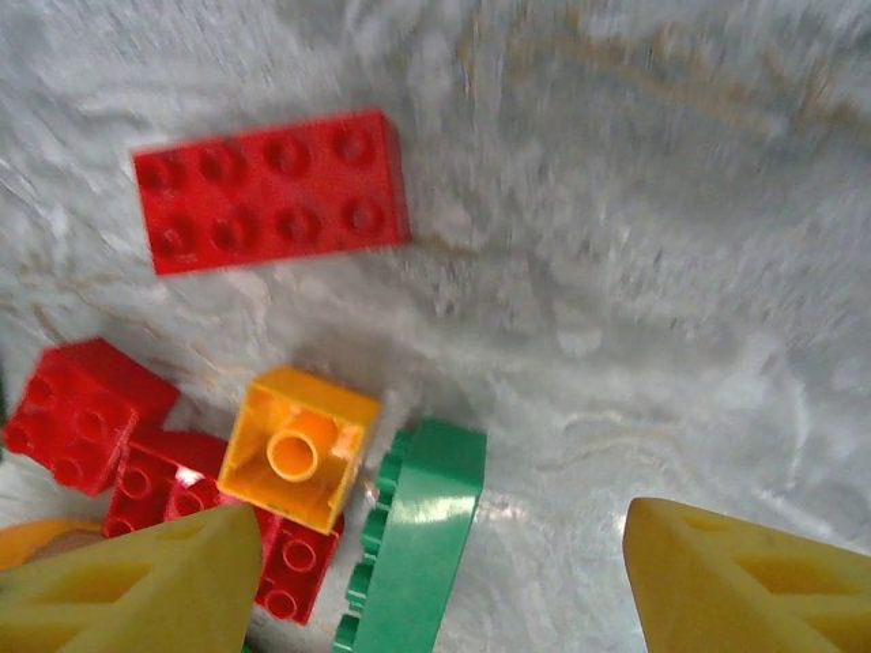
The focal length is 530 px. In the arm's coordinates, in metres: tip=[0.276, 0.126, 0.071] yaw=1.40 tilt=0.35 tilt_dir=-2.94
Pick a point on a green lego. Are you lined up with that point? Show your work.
Green lego: pixel (430, 476)
Where the gripper would land: (458, 470)
Error right in the image ≈ -0.006 m
Error up in the image ≈ -0.001 m
Image right, in the arm's axes = (cos(yaw), sin(yaw)) = (cos(1.40), sin(1.40)) = (0.170, 0.985)
Image up, in the arm's axes = (-sin(yaw), cos(yaw)) = (-0.985, 0.170)
Move = error right · image right + error up · image up = -0.006 · (0.170, 0.985) + (-0.001) · (-0.985, 0.170) = (0.000, -0.006) m
Goal = tip + move = (0.276, 0.126) + (0.000, -0.006) = (0.276, 0.120) m
Distance to move = √(0.000² + (-0.006)²) = 0.006 m
Lined up (within 0.02 m)? 0.006 < 0.02, so yes
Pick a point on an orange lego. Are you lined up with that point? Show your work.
Orange lego: pixel (301, 431)
Where the gripper would land: (458, 470)
Error right in the image ≈ -0.040 m
Error up in the image ≈ 0.005 m
Image right, in the arm's axes = (cos(yaw), sin(yaw)) = (cos(1.40), sin(1.40)) = (0.170, 0.985)
Image up, in the arm's axes = (-sin(yaw), cos(yaw)) = (-0.985, 0.170)
Move = error right · image right + error up · image up = -0.040 · (0.170, 0.985) + 0.005 · (-0.985, 0.170) = (-0.012, -0.039) m
Goal = tip + move = (0.276, 0.126) + (-0.012, -0.039) = (0.264, 0.087) m
Distance to move = √((-0.012)² + (-0.039)²) = 0.041 m
Lined up (within 0.02 m)? 0.041 ≥ 0.02, so no
